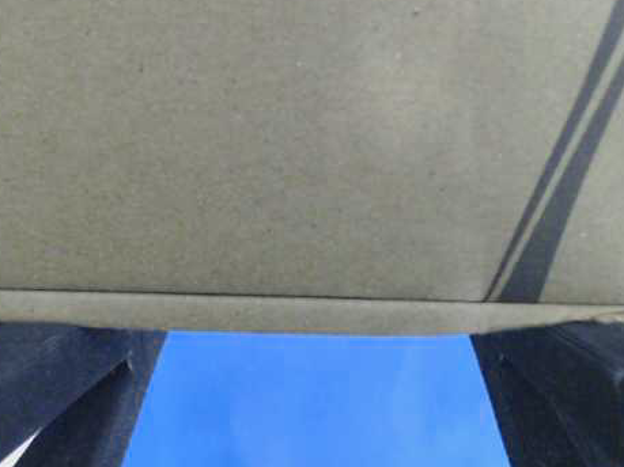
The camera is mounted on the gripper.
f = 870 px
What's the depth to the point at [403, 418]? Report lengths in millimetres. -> About 374mm.
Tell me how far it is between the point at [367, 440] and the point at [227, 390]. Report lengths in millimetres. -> About 64mm.
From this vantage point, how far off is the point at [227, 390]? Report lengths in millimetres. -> About 376mm.
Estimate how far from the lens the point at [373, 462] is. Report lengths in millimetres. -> About 379mm.
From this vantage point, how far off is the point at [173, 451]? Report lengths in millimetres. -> About 386mm.
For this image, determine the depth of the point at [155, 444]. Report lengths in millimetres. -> About 387mm.
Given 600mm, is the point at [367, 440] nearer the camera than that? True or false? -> True.
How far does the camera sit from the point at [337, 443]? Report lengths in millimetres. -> About 378mm.
